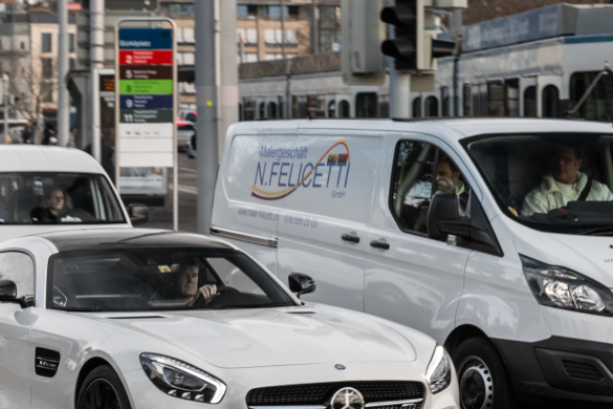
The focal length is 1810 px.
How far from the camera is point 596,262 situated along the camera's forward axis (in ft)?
34.8

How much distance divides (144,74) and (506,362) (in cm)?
1299

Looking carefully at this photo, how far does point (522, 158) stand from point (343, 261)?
1.74m

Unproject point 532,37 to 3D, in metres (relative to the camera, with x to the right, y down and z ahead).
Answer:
(3.23, -2.39, 26.08)

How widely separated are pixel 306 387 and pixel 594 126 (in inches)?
166

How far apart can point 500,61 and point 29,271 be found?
17777 millimetres

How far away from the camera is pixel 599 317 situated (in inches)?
412

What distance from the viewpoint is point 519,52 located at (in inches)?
1041

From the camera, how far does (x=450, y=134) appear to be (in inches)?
474

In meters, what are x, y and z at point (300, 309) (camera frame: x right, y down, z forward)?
(-0.04, 0.59, 10.15)

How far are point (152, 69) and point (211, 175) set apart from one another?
3535mm

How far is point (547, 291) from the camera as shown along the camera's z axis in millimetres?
10676

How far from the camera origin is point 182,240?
10583 millimetres

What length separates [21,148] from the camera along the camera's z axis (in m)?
18.8

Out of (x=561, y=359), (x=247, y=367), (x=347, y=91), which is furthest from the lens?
(x=347, y=91)

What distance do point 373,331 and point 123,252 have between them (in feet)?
5.25

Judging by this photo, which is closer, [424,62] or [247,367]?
[247,367]

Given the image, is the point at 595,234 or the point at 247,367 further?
the point at 595,234

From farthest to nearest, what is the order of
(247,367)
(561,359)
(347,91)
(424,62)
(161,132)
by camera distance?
(347,91) > (161,132) > (424,62) > (561,359) > (247,367)

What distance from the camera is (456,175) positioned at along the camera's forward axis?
1184cm

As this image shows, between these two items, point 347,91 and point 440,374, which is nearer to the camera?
point 440,374

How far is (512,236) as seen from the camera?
36.3 ft

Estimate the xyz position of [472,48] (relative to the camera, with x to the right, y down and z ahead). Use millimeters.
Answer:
(2632, -2473, 29002)
